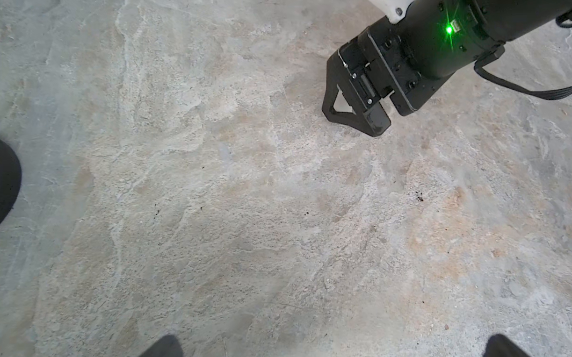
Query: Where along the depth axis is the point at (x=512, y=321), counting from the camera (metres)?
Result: 0.235
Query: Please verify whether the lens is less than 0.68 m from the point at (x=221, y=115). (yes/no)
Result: yes
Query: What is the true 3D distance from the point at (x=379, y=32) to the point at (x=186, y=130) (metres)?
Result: 0.187
